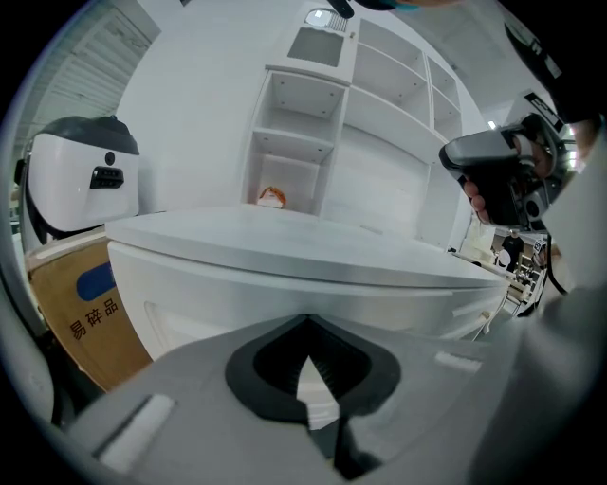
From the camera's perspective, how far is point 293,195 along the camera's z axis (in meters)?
0.630

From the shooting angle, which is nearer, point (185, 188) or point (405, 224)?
point (185, 188)

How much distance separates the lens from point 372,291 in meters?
0.114

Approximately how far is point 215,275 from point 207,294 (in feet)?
0.064

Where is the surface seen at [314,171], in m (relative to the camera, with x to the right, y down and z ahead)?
(0.039, -0.331, 0.611)

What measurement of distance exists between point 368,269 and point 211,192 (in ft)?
2.211

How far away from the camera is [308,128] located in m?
0.551

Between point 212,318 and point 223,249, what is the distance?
0.206 feet

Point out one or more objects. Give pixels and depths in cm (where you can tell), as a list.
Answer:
- cardboard box (89, 318)
- drawer (204, 298): 9.9 cm
- white machine (82, 185)
- table (285, 247)

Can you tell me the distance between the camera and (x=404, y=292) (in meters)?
0.119

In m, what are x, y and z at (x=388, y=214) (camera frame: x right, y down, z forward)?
(0.455, -0.164, 0.719)

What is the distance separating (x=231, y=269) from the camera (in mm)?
102

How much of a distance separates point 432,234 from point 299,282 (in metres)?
0.902

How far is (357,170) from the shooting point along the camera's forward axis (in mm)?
638

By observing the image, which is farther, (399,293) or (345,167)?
(345,167)

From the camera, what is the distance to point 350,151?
60.8cm

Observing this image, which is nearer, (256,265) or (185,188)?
(256,265)

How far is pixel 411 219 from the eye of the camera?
2.442 ft
